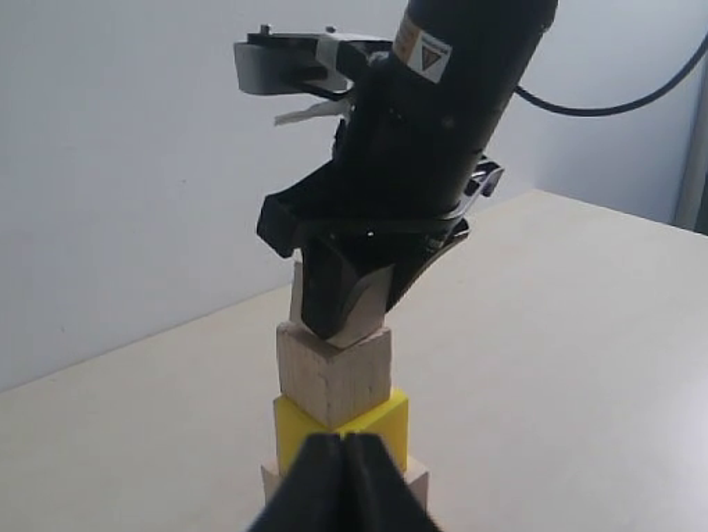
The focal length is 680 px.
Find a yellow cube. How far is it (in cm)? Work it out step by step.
Position in the image: (386, 420)
Endpoints: (277, 433), (407, 430)
Apparent size = √((407 - 277)² + (433 - 430)²) = 130 px
Real size ≈ 8.1 cm
Distance from the camera = focal length · real size / apparent size = 680 · 8.1 / 130 = 42.4 cm
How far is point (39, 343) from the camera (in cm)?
68.8
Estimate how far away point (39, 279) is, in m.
0.664
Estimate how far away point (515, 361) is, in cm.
69.8
